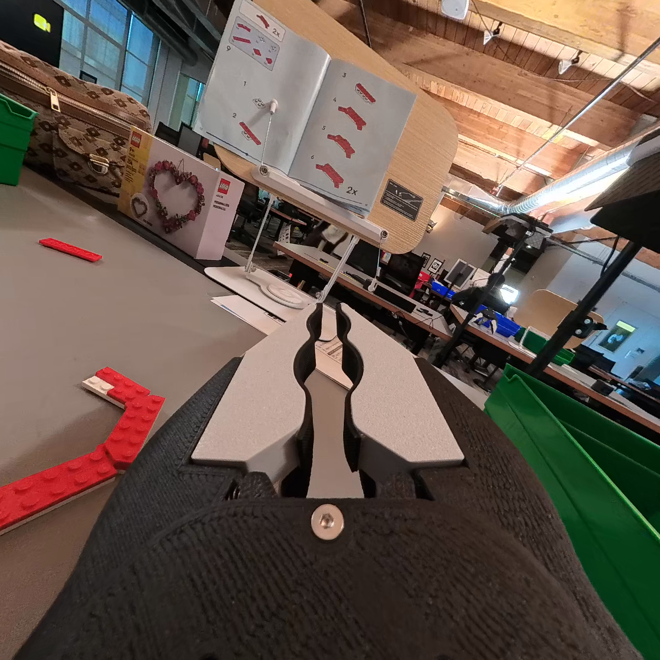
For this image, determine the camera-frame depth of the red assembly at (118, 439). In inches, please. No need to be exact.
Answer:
6 in
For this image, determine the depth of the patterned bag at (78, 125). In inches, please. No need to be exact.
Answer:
19 in
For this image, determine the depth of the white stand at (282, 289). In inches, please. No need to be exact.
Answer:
19 in
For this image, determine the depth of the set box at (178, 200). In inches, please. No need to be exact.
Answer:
17 in
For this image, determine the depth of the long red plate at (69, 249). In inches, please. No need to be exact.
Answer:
12 in
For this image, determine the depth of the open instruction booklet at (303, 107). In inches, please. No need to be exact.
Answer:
15 in
